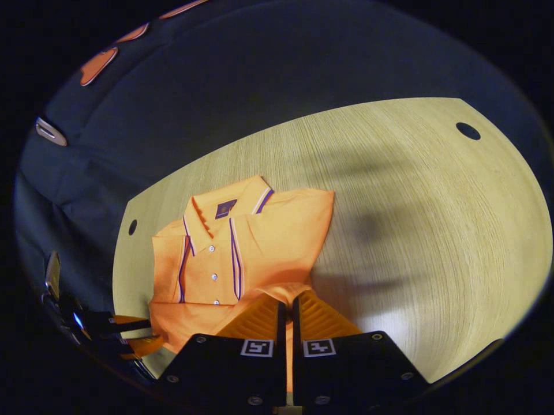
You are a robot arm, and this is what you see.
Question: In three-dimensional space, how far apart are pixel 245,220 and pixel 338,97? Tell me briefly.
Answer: 296 millimetres

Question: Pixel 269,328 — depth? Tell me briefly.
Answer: Roughly 84 millimetres from the viewpoint.

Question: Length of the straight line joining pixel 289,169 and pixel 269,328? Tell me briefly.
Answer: About 234 millimetres apart.

